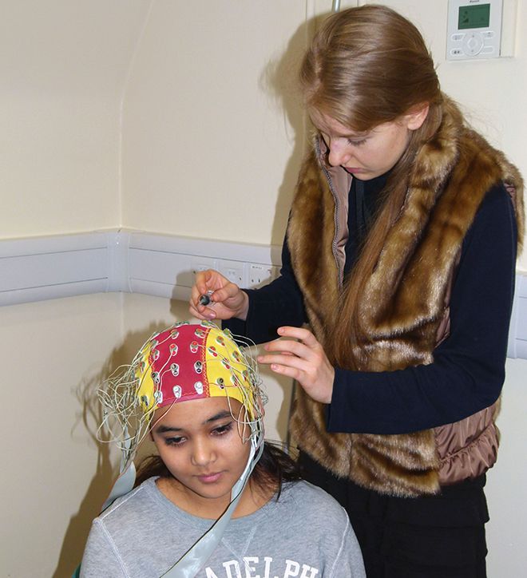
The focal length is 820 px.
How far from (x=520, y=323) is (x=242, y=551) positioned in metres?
0.74

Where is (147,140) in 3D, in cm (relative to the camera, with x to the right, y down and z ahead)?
(-35, -44, 243)

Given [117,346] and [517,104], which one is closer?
[517,104]

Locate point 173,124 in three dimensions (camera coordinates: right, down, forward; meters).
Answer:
(-0.26, -0.48, 2.36)

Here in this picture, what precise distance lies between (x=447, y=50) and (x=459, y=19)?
2.6 inches

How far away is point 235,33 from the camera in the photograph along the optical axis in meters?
2.16

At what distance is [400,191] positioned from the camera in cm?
143

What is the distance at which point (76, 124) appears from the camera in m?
2.35

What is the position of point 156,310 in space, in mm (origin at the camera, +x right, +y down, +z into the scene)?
(-325, 64, 2469)

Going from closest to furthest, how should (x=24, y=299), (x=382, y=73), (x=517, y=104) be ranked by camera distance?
1. (x=382, y=73)
2. (x=517, y=104)
3. (x=24, y=299)

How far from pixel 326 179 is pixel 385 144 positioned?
22cm

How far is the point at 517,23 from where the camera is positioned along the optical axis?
1.65 metres

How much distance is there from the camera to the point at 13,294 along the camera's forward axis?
2.14 metres

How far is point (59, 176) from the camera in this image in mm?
2320

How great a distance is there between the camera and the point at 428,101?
138cm

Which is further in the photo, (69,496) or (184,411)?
(69,496)

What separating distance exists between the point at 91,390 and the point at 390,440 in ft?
4.15

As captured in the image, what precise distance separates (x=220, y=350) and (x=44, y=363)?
1097mm

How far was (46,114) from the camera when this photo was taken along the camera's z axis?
2.26 metres

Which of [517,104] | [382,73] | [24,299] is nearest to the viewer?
[382,73]

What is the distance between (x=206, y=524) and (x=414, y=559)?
1.24ft

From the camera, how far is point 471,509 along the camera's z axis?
1.45 meters

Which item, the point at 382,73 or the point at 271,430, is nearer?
the point at 382,73
